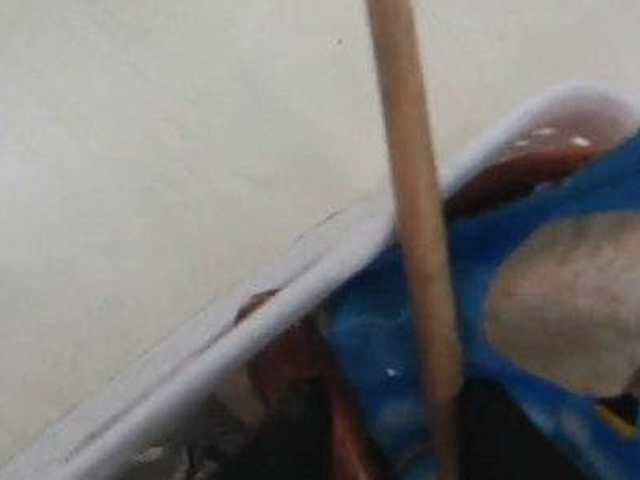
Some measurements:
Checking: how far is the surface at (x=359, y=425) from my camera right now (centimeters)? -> approximately 13.6 cm
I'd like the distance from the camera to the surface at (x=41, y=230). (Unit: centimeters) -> approximately 17.4 cm
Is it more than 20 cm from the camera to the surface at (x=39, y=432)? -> no
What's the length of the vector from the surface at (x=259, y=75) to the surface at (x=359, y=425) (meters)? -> approximately 0.093 m
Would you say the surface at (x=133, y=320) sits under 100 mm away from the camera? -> no
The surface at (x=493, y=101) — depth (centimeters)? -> approximately 21.6 cm
